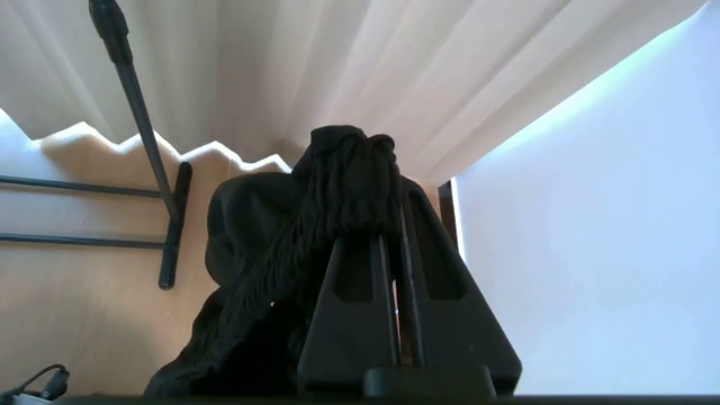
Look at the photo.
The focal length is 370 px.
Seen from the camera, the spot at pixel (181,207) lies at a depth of 46 in.
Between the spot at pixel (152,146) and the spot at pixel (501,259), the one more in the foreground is the spot at pixel (152,146).
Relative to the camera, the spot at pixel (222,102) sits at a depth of 41 in.
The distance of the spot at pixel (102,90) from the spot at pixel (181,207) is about 15 in.
